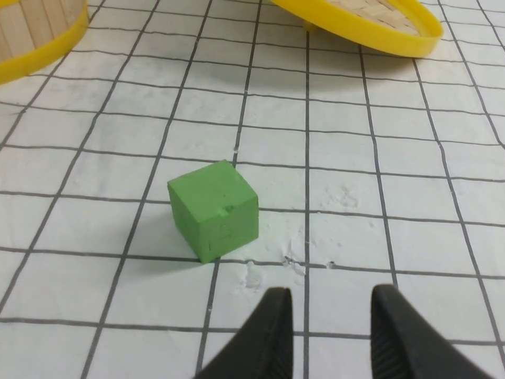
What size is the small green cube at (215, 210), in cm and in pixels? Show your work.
Real size: about 4.7 cm
Endpoints: (196, 170), (235, 249)
Size in the image = sqrt((235 - 196)^2 + (249 - 170)^2) = 88 px
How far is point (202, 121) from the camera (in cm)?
33.9
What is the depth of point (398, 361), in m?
0.09
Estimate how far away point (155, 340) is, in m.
0.22
